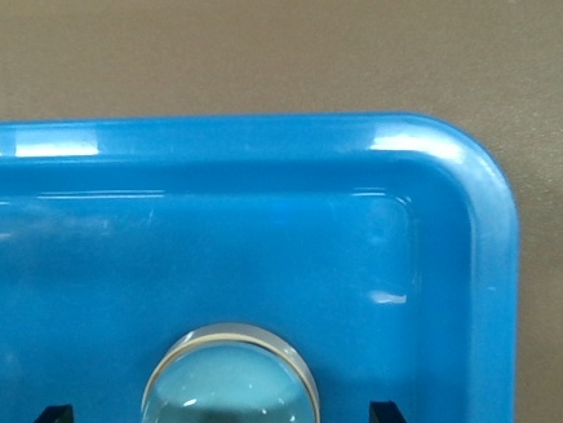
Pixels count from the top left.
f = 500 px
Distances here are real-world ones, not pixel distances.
Between the spot at pixel [440, 342] and the spot at pixel [391, 356], the distance is 0.022 m.
The range from the camera to the shiny domed bell at [231, 422] is 0.149 m.
Seen from the camera, the spot at pixel [393, 60] lies at a depth of 0.182 m.
The photo places the spot at pixel [440, 342] at a depth of 0.167 m.
The distance from the camera to the spot at pixel [52, 127] comes out to 0.151 m.
